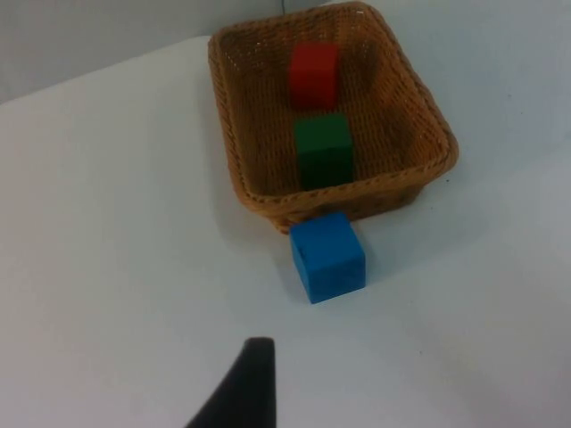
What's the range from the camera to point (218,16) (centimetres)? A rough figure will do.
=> 74 cm
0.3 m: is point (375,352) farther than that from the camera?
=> yes
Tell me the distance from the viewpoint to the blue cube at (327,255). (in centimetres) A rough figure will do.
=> 43 cm
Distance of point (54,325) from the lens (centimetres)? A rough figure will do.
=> 47 cm
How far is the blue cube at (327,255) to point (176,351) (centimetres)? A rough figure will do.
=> 15 cm
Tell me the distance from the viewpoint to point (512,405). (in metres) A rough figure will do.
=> 0.39 m
